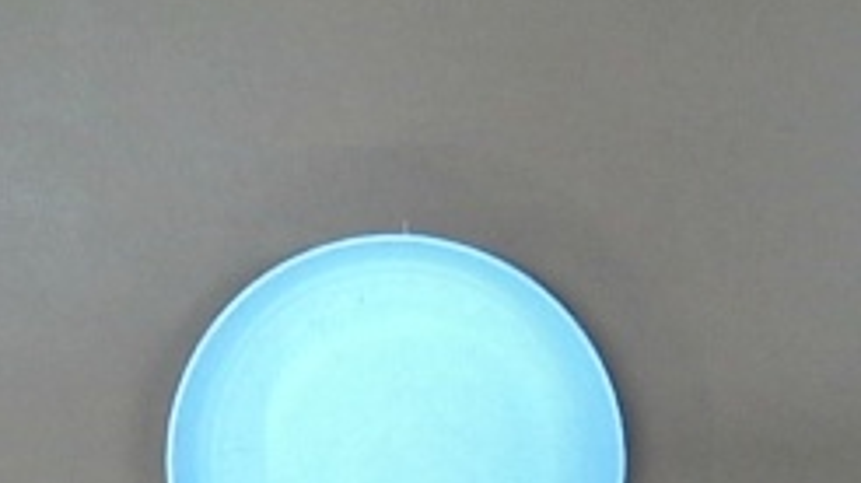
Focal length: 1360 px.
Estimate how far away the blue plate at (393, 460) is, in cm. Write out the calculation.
True size ≈ 19.9 cm
Edge pixels: (169, 462), (624, 462)
Size in the image = 624 − 169 = 455 px
Depth = focal length × true size ÷ size in the image = 1360 × 19.9 ÷ 455 = 59.5 cm
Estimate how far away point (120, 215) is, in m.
0.60
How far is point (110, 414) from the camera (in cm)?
61.3
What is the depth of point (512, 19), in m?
0.59
